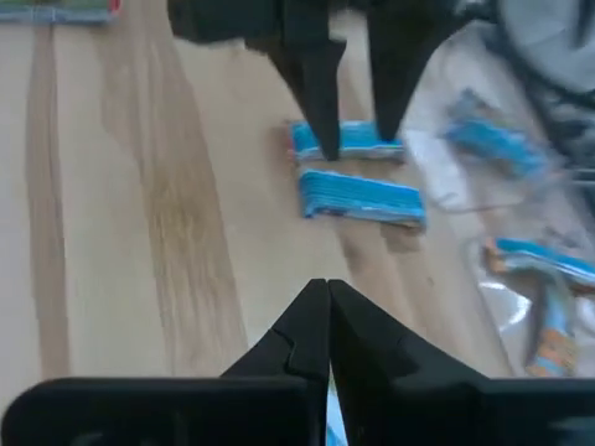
**Question:** Going by depth from the camera, is the surface at <517, 124> the nearer one relative to the surface at <14, 98>? Reply YES or NO.
**Answer:** NO

**Question:** Quick check: how far is the surface at <355, 188> from the surface at <533, 193>?
**Answer:** approx. 0.283 metres

**Question:** The surface at <248, 369> is how far from the camera?
**Answer:** approx. 0.060 metres

